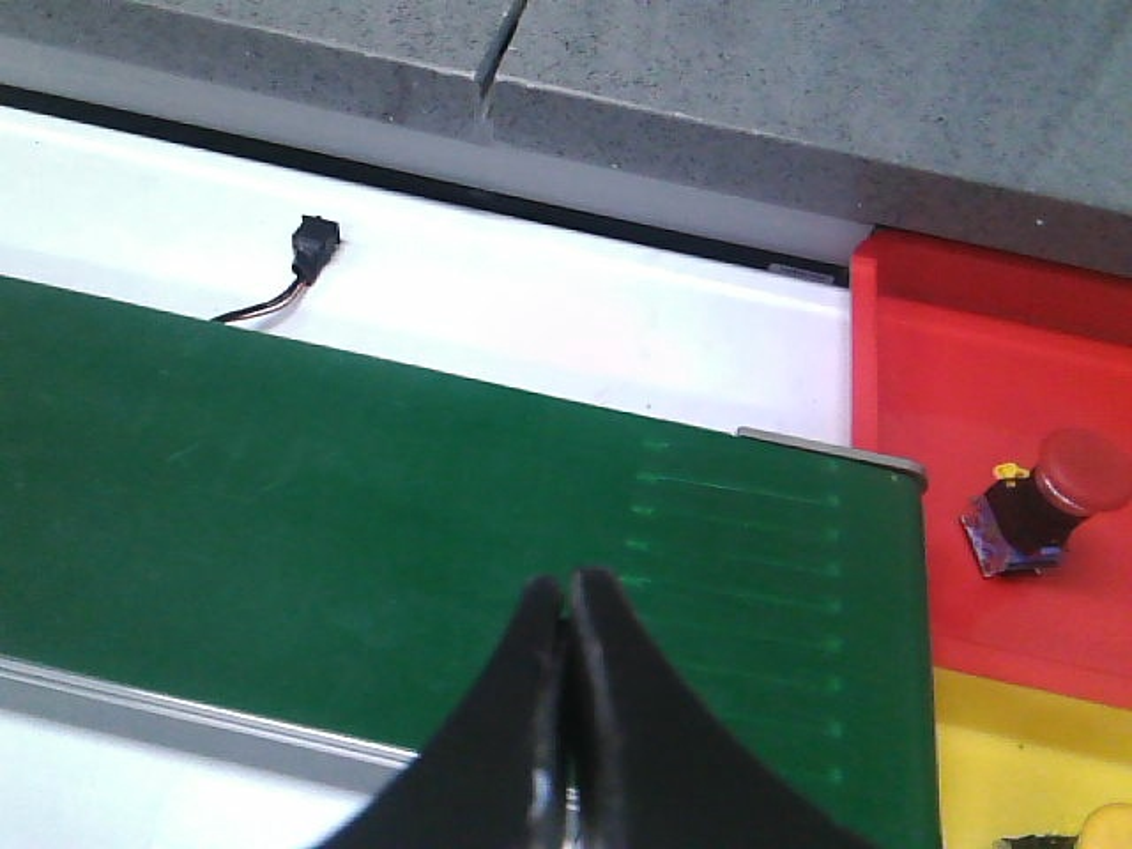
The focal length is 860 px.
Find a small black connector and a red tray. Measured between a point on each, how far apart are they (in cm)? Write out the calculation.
Small black connector: pixel (315, 239), depth: about 48.0 cm
Red tray: pixel (984, 349), depth: about 48.8 cm
Difference in the image plane: about 37.7 cm
Depth difference = 48.8 - 48.0 = 0.8 cm
Straight-line distance = sqrt(difference in the image plane^2 + depth difference^2) = sqrt(37.7^2 + 0.8^2) = 37.7 cm
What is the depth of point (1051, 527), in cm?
36.9
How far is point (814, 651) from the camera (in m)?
0.305
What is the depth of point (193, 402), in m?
0.342
